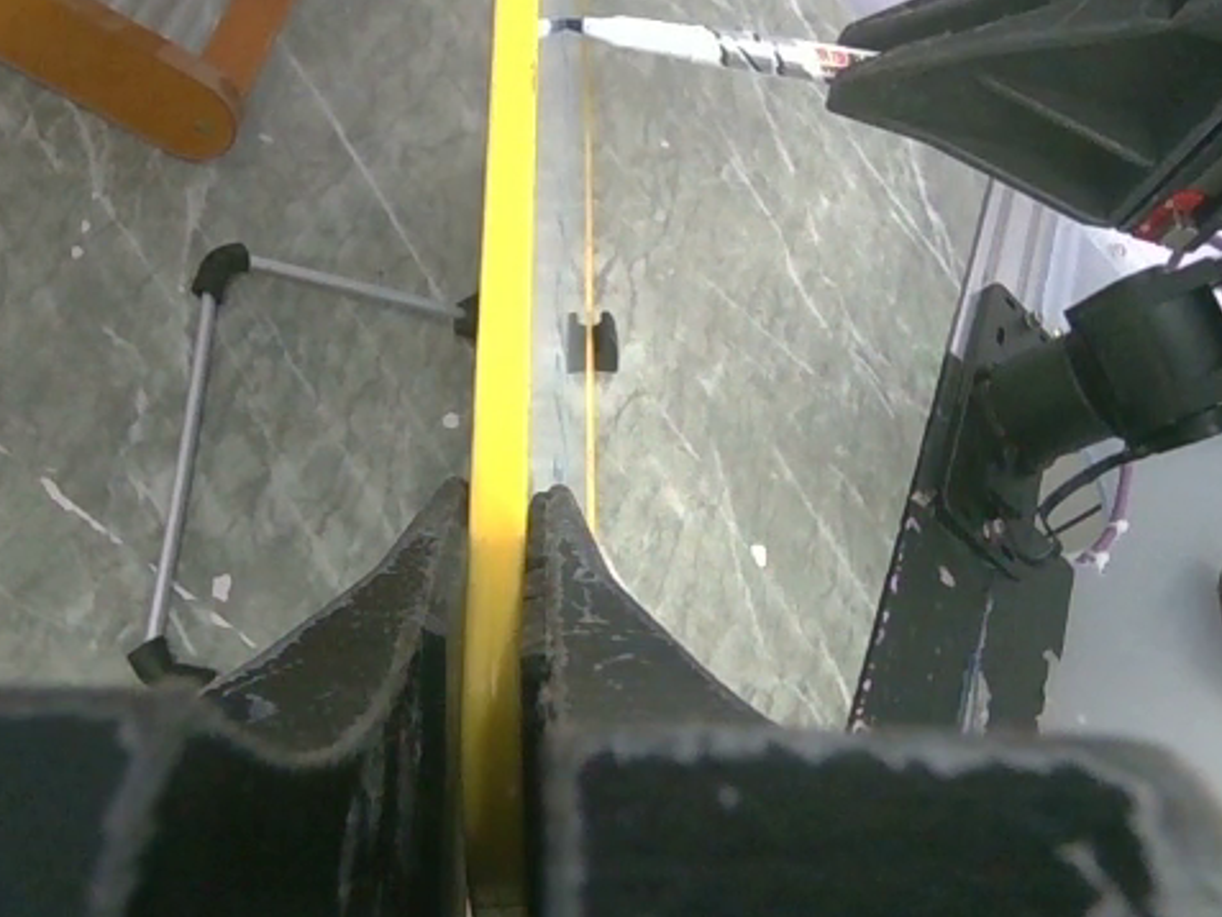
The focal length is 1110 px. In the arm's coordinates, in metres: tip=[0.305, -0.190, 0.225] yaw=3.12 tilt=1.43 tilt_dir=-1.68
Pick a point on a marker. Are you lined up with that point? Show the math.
Marker: at (736, 49)
Where the gripper would land if lowered vertically: (108, 750)
Offset right in the picture ≈ 0.079 m
Offset up in the picture ≈ 0.155 m
Picture right, in the arm's axes = (cos(yaw), sin(yaw)) = (cos(3.12), sin(3.12)) = (-1.000, 0.022)
Picture up, in the arm's axes = (-sin(yaw), cos(yaw)) = (-0.022, -1.000)
Move = offset right × picture right + offset up × picture up = 0.079 × (-1.000, 0.022) + 0.155 × (-0.022, -1.000) = (-0.082, -0.153) m
New position = tip + move = (0.305, -0.190) + (-0.082, -0.153) = (0.223, -0.343) m
Length of the move = √((-0.082)² + (-0.153)²) = 0.174 m
Lined up (within 0.02 m)? 0.174 ≥ 0.02, so no
